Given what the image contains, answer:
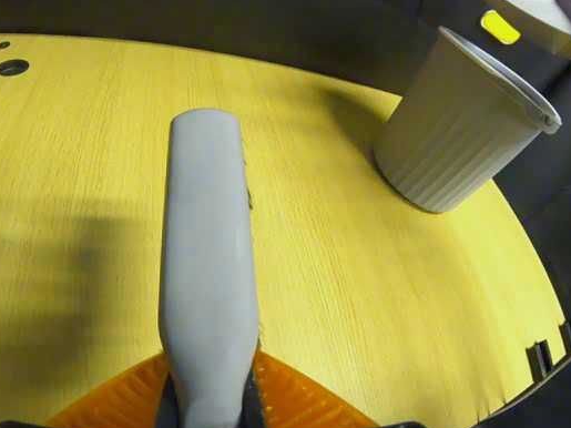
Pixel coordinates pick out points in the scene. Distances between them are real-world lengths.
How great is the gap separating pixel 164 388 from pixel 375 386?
0.27m

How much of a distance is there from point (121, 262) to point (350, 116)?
1.610ft

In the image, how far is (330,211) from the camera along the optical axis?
437 mm

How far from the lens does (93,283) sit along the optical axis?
26.4cm

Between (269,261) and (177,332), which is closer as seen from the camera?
(177,332)

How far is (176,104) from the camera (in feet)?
1.50

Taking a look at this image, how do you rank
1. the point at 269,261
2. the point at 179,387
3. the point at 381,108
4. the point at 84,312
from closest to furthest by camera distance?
the point at 179,387 → the point at 84,312 → the point at 269,261 → the point at 381,108

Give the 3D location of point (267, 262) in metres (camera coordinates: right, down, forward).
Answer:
(-0.017, 0.055, 0.354)

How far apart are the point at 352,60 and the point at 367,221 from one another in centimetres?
41.3

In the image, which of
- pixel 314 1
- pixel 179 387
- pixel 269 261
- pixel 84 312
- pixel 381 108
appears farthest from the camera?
pixel 381 108

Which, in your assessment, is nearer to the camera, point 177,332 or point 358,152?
point 177,332

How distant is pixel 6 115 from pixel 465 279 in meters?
0.67

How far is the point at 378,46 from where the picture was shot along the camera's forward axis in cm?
61.7

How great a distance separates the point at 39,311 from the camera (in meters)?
0.23

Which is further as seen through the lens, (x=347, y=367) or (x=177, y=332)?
(x=347, y=367)

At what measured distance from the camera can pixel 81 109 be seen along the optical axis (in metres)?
0.38

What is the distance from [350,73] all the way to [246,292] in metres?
0.69

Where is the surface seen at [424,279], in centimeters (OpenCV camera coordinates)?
(17.9, 9.5, 42.3)

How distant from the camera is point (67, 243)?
0.28 metres

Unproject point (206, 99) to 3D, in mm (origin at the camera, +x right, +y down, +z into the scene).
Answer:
(-112, -194, 491)

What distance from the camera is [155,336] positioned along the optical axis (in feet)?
0.85

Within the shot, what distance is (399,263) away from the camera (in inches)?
16.68

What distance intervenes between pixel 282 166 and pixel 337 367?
0.28m
